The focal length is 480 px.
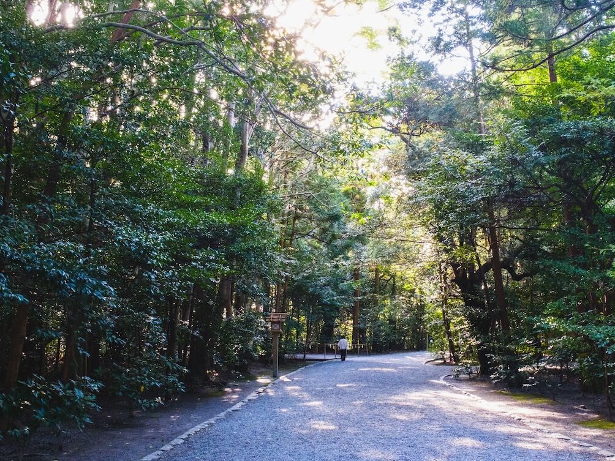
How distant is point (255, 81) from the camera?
5.40 meters

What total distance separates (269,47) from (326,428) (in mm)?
4702

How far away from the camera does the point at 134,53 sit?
5.58 m

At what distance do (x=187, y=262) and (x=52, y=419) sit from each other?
336 cm

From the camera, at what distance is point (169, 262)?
19.8ft

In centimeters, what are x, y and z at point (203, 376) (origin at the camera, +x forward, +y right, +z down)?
(1011, -215, 308)

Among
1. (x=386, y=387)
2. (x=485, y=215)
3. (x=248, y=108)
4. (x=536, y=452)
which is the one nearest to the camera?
(x=536, y=452)

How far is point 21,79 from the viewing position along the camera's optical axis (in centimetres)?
334

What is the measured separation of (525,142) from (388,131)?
2233 millimetres

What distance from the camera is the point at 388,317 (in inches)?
1037

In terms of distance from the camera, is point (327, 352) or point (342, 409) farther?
point (327, 352)

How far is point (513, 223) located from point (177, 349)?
26.3 feet

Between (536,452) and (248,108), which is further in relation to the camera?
(248,108)

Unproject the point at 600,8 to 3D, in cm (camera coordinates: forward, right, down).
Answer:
(740, 466, -351)

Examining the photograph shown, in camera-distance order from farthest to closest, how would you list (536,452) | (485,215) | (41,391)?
1. (485,215)
2. (536,452)
3. (41,391)

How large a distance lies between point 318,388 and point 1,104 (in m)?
8.33

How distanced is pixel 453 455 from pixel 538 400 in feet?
15.3

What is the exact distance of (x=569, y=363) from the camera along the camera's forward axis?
855cm

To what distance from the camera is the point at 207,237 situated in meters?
8.97

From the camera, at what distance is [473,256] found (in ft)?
37.2

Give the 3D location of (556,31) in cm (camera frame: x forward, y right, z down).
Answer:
(844, 449, -357)

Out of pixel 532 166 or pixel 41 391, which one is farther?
pixel 532 166

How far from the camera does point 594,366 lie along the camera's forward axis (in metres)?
6.76
